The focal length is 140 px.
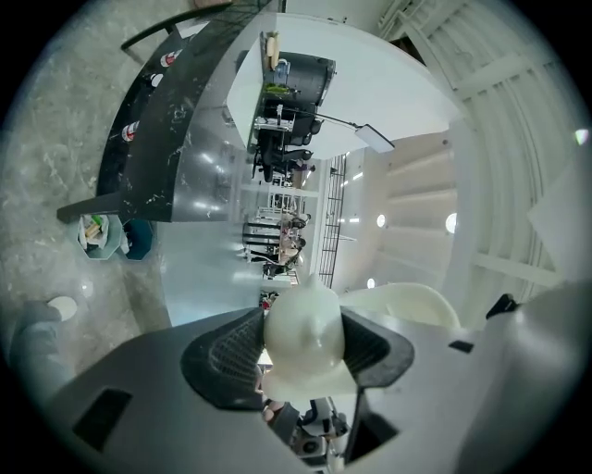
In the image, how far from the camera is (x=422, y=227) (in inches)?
187.83

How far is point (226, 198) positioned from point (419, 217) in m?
7.158

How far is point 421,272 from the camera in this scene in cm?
459.8

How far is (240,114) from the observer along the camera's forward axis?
14.35 inches

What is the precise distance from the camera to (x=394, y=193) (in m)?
6.222

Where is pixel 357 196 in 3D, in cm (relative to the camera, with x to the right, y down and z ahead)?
(322.5, -227.7, 705.7)

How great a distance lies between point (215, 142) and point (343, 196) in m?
7.693

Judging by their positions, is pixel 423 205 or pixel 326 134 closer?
pixel 326 134

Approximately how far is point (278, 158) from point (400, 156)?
263.61 inches

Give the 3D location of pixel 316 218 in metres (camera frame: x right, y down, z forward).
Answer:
(0.927, -0.970, 6.751)

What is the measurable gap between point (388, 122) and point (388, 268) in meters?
6.519

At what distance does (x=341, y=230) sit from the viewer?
24.874 ft

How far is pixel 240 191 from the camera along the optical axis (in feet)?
1.758

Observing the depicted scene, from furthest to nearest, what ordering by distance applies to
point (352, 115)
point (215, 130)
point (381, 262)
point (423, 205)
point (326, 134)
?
point (381, 262), point (423, 205), point (326, 134), point (352, 115), point (215, 130)

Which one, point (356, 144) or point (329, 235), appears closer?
point (356, 144)

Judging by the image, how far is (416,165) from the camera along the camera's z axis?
4647 millimetres

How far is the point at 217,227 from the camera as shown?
1486mm

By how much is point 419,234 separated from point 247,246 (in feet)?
21.817

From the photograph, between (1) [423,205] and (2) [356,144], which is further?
(1) [423,205]

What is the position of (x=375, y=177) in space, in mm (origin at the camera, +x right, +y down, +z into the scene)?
(4149, -3311, 6609)

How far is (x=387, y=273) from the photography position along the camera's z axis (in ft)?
21.058

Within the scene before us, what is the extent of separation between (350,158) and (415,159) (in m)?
3.309

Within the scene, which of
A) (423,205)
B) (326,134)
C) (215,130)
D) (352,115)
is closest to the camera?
(215,130)
